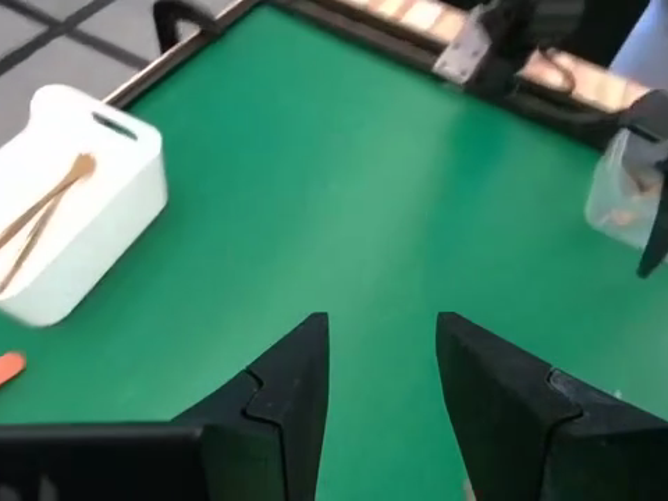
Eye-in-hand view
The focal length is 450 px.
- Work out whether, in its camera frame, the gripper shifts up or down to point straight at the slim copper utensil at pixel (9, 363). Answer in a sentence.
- To point right at the slim copper utensil at pixel (9, 363), the image-frame shift for the gripper is down.
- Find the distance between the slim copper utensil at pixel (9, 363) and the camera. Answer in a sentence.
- From the viewpoint of this photo, the slim copper utensil at pixel (9, 363) is 0.373 metres away.
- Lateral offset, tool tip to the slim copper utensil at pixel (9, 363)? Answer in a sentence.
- The arm's lateral step to align the jaws with the slim copper utensil at pixel (9, 363) is 0.290 metres to the left.
